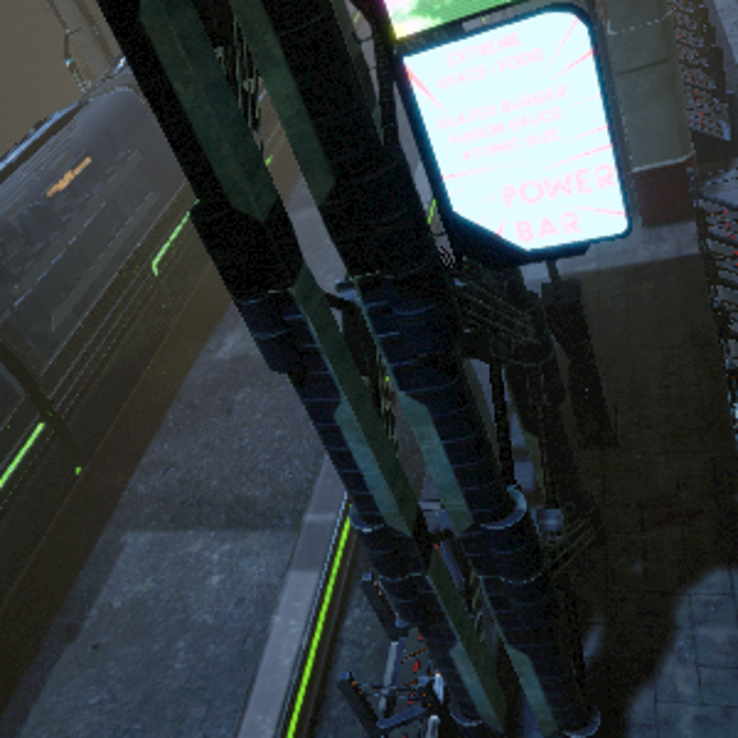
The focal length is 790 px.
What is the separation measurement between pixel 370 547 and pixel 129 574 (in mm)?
8718

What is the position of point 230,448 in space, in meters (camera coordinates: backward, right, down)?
(-15.71, -2.86, 1.59)

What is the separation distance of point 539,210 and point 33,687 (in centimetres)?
1206

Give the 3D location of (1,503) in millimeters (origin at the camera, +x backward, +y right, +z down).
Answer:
(-12772, -6288, 2290)

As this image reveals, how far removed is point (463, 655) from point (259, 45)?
5704mm

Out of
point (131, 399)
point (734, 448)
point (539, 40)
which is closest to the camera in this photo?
point (539, 40)

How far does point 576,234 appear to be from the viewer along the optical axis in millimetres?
4540

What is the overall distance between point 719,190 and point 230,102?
12.8 meters

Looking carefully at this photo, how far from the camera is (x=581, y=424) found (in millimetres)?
11143

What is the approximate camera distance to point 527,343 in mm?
8121

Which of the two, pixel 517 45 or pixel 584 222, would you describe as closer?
pixel 517 45

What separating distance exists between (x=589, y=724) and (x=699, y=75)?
48.3 feet

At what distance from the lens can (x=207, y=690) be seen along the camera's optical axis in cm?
1162

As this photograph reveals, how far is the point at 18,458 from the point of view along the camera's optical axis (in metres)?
13.2

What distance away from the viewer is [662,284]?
1360 centimetres

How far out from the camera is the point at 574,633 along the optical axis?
8.52 meters

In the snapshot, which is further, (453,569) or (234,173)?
(453,569)

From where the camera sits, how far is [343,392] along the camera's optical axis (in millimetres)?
5568

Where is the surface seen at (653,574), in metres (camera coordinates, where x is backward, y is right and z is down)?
(-9.76, 3.14, 2.31)

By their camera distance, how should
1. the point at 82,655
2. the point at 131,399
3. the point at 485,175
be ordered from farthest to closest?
the point at 131,399
the point at 82,655
the point at 485,175

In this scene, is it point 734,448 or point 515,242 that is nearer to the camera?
point 515,242

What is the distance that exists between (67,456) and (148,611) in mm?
3452

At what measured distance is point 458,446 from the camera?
18.8 feet
